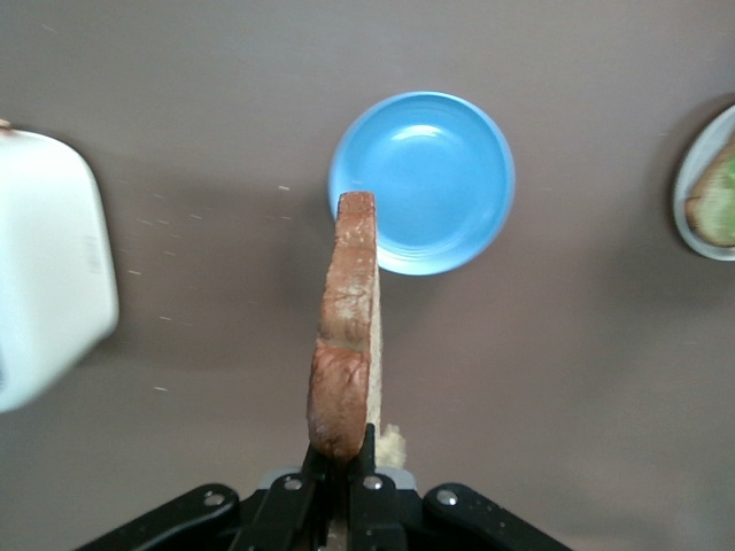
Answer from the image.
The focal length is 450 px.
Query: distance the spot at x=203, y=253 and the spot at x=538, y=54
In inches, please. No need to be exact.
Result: 17 inches.
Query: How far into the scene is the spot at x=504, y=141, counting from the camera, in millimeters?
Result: 497 millimeters.
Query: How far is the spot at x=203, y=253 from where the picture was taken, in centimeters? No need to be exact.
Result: 51 centimeters.
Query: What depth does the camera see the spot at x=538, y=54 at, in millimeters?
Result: 469 millimeters.
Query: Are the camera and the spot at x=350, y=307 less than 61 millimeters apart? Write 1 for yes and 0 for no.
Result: 0
